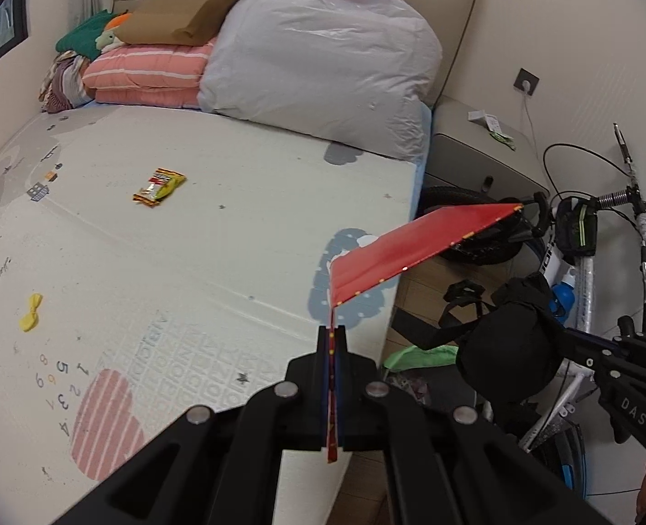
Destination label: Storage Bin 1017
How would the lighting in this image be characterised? Soft, fairly even indoor lighting
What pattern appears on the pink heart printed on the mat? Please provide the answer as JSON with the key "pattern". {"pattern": "stripes"}
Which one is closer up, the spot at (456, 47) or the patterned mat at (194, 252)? the patterned mat at (194, 252)
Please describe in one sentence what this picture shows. A black gripper holds a red strip above a pale printed mat on which a small snack packet lies, with pillows and a large white bag at the far end and a bicycle on the right.
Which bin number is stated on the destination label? Storage Bin 1017
